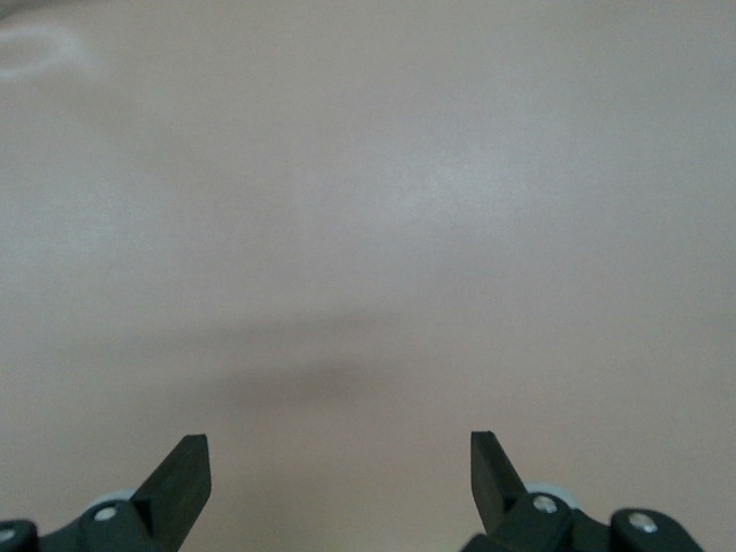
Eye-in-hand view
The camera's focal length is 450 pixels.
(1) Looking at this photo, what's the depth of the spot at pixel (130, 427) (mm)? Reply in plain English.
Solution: The range from the camera to the spot at pixel (130, 427) is 686 mm.
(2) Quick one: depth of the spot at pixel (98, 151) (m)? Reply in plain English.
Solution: Measured from the camera, the spot at pixel (98, 151) is 0.653 m away.
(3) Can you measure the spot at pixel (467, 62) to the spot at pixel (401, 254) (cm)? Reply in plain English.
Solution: The spot at pixel (467, 62) and the spot at pixel (401, 254) sit about 28.4 cm from each other.
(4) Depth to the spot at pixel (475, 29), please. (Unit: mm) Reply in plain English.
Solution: In camera coordinates, the spot at pixel (475, 29) has a depth of 616 mm.
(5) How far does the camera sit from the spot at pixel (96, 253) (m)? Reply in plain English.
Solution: Along the camera's viewing axis, the spot at pixel (96, 253) is 0.666 m out.
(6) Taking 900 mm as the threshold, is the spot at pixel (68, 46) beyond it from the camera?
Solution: no
